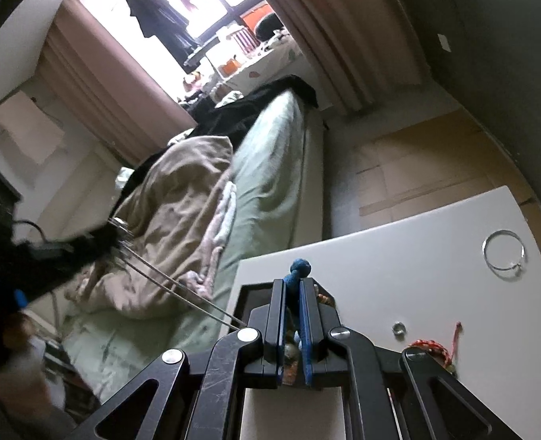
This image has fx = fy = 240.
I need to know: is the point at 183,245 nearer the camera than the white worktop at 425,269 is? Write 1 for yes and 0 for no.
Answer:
0
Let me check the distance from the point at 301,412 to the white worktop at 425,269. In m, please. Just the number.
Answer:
0.200
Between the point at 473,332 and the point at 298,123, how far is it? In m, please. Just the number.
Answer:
0.955
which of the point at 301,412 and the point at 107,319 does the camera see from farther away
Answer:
point at 107,319
